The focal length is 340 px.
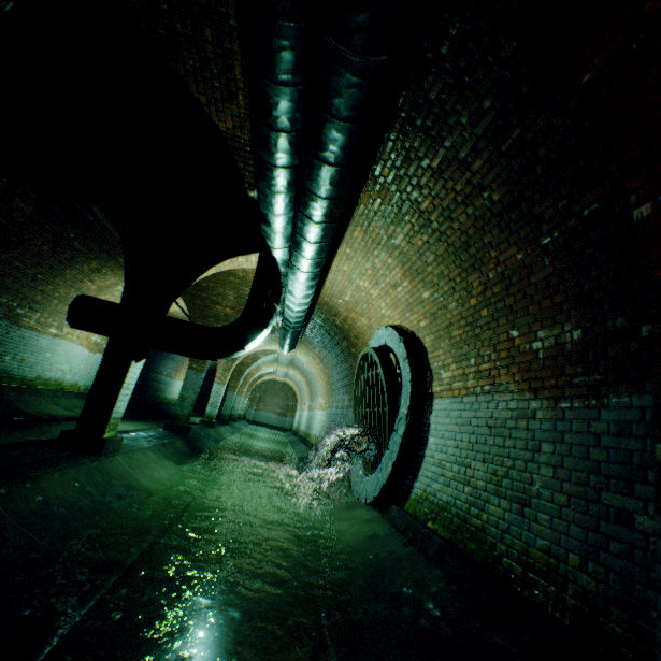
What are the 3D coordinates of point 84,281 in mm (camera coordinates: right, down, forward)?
(-7661, -1539, 10654)

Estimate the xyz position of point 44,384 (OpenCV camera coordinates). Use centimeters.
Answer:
(-927, 174, 1106)

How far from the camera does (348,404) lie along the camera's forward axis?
10.7 metres

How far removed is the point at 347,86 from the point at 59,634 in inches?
153

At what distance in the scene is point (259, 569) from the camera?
370cm

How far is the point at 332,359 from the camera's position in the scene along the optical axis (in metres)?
13.1

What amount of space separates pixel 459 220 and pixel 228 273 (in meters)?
6.59

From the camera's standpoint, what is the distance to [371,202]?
5.00 meters

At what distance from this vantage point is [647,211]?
1.72 metres

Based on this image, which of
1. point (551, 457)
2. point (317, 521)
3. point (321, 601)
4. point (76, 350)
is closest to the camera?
point (551, 457)

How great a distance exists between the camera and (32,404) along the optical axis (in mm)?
9938

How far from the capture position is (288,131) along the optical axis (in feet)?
11.1

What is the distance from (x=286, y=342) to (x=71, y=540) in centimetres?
829

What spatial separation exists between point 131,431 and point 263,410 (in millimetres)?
24421

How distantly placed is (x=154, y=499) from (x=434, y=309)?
4.83m

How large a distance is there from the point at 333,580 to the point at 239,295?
25.3 feet

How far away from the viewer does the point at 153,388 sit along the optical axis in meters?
20.8

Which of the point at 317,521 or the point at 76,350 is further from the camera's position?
the point at 76,350

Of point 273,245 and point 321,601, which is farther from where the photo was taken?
point 273,245

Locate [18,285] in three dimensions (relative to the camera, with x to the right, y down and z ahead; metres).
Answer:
(-8.10, -1.17, 8.88)

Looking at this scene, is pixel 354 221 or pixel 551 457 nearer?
pixel 551 457

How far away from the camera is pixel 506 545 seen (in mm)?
3033

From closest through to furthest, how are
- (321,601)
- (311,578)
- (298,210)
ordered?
(321,601) → (311,578) → (298,210)
